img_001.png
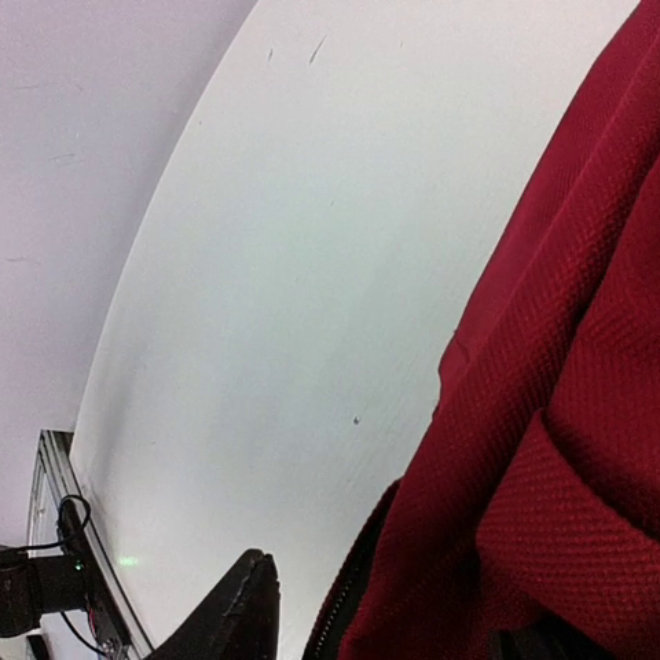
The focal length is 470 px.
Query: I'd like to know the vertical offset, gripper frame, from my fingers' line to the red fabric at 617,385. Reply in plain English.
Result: The vertical component of the red fabric at 617,385's offset from the gripper axis, in the wrist image, is 47 millimetres up.
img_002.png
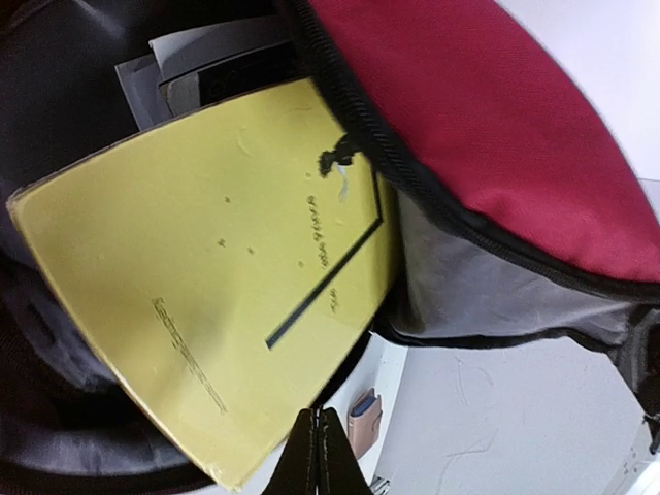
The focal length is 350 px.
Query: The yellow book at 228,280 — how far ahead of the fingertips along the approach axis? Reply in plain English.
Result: Ignoring sideways offset, the yellow book at 228,280 is ahead of the fingertips along the gripper's pointing direction by 39 millimetres.
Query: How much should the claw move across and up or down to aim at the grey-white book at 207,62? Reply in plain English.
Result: Lining up the fingers on the grey-white book at 207,62 means moving them 52 millimetres to the left and 100 millimetres up.
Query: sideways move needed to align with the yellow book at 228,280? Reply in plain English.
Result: Measured left/right from the fingertips, the yellow book at 228,280 sits 33 millimetres to the left.
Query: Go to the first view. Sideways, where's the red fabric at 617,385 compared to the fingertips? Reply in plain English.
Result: Measured left/right from the fingertips, the red fabric at 617,385 sits 37 millimetres to the right.
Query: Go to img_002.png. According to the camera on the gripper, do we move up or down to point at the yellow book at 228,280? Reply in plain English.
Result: In the camera picture, the vertical way to aim at the yellow book at 228,280 is up.
